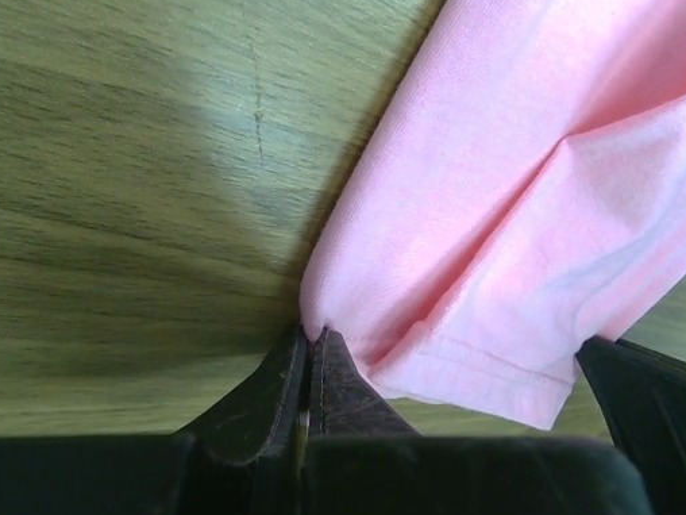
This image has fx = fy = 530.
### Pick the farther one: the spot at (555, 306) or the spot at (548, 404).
the spot at (548, 404)

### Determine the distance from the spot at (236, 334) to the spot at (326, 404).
about 5.5 centimeters

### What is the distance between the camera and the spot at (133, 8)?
about 8.5 centimeters

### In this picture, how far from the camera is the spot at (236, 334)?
about 13.8 centimeters

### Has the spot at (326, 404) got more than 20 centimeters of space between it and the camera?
nope

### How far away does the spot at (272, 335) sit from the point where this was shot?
about 14.4 centimeters

